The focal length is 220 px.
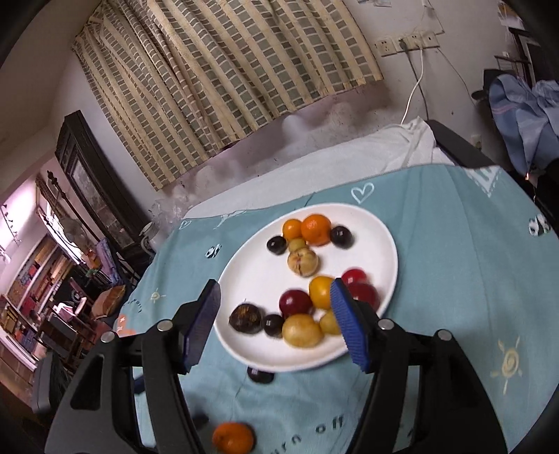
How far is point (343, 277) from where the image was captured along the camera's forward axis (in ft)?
0.739

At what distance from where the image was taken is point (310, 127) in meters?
0.964

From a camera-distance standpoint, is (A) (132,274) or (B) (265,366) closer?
(B) (265,366)

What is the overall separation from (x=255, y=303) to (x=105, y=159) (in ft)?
5.777

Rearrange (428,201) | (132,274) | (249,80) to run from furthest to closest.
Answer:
(132,274) > (249,80) > (428,201)

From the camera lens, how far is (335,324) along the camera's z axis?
19.2cm

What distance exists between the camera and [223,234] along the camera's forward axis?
49.1 cm

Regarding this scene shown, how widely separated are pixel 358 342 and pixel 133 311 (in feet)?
1.896

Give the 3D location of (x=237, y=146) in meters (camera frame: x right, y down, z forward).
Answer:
(-0.214, -0.444, 1.093)

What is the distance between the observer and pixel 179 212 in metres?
1.282

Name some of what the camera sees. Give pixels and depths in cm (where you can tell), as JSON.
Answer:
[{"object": "dark plum", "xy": [260, 376], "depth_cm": 19.5}, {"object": "white plate", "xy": [380, 241], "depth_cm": 23.9}, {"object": "orange", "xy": [232, 436]}, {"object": "white sheet", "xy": [349, 149], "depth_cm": 48.7}, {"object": "dark cabinet", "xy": [90, 167]}]

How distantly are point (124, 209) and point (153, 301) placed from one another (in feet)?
4.323

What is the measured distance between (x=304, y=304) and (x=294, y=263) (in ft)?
0.215

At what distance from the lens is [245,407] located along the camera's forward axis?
0.180 m

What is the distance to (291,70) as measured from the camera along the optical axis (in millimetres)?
712

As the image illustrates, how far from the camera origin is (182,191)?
134.6 centimetres

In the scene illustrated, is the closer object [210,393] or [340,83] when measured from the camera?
[210,393]

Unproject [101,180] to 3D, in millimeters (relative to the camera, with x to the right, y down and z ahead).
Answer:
(-1299, -356, 1169)
